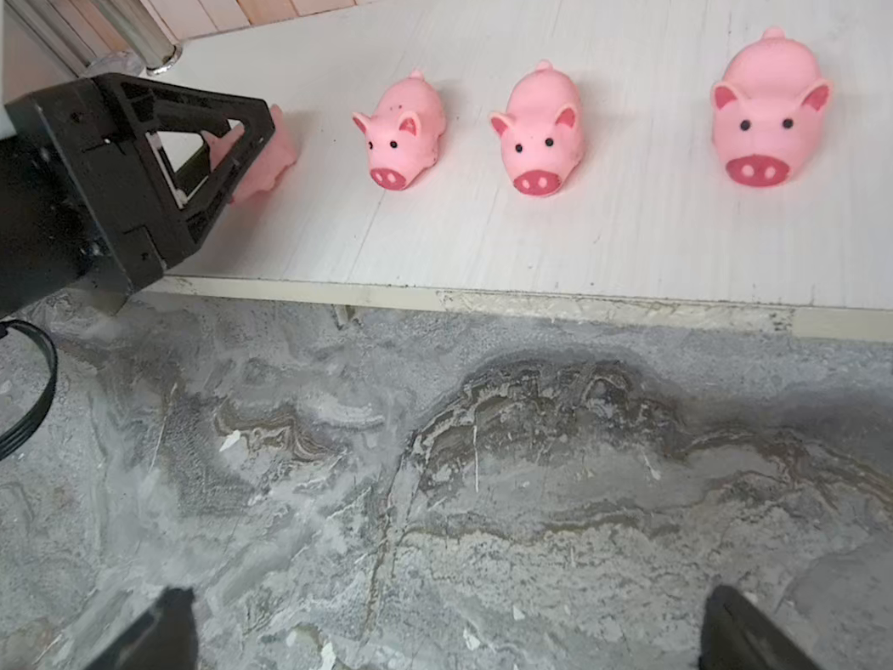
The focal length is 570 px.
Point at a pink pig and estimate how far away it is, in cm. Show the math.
Pixel: (772, 95)
Opposite edges: (722, 80), (818, 146)
Size in the image = √((818 - 722)² + (146 - 80)²) = 116 px
True size ≈ 3.6 cm
Depth = focal length · true size / size in the image = 570 · 3.6 / 116 = 17.7 cm
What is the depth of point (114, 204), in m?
0.193
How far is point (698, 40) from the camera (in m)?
0.241
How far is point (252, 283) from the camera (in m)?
0.265
